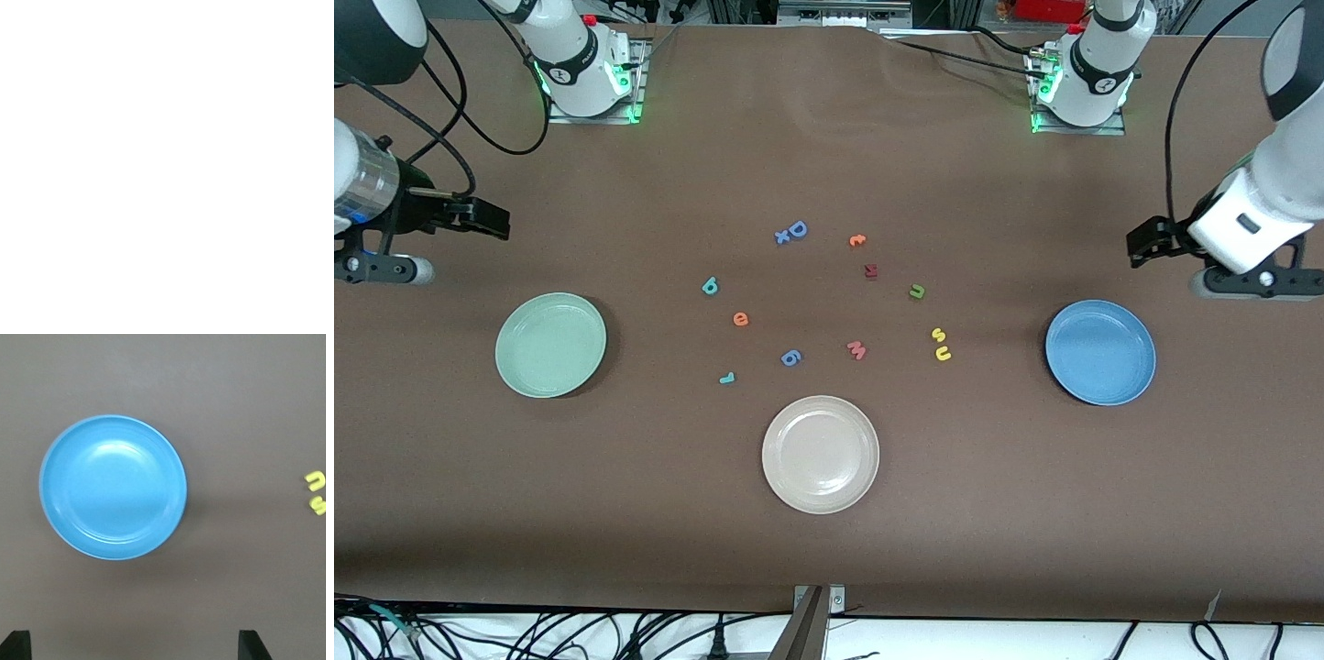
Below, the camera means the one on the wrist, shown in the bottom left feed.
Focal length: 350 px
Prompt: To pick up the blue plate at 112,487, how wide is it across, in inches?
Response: 7.8 inches

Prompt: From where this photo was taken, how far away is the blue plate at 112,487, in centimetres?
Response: 49.3 centimetres

